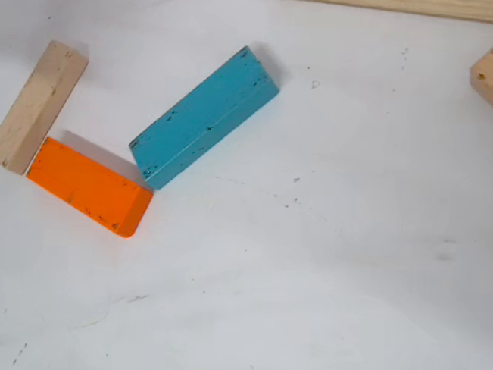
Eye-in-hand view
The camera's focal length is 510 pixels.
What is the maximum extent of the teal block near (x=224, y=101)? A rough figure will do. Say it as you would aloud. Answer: nine centimetres
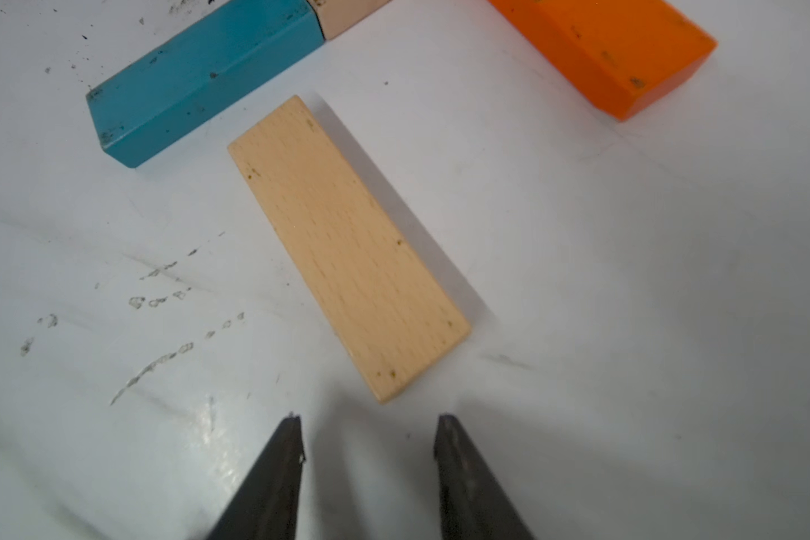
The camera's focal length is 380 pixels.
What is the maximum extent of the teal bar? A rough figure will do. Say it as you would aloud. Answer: nine centimetres
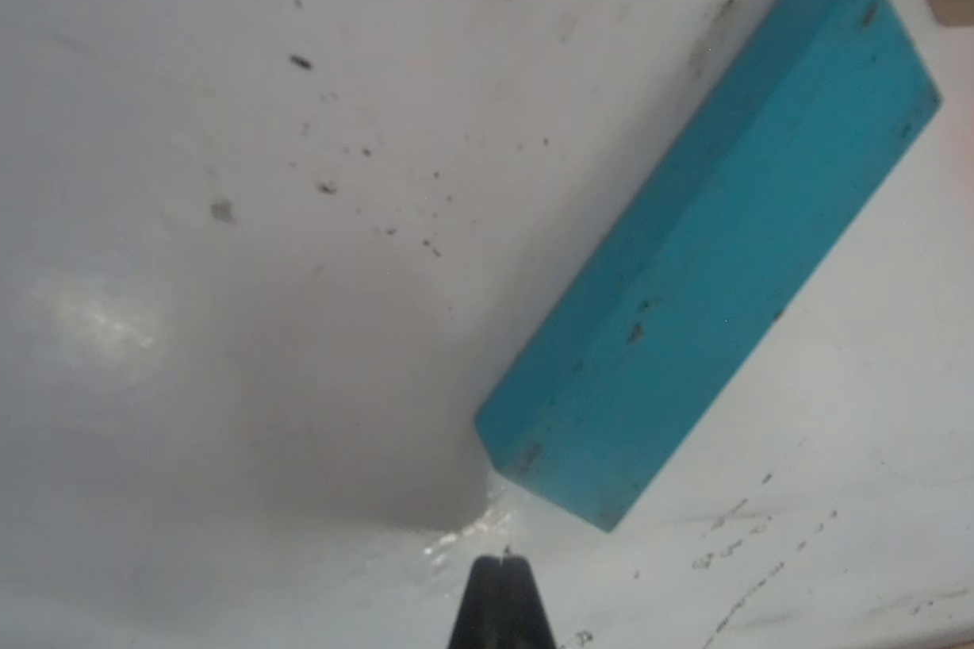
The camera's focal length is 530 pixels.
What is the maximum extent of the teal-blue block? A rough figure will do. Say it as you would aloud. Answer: nine centimetres
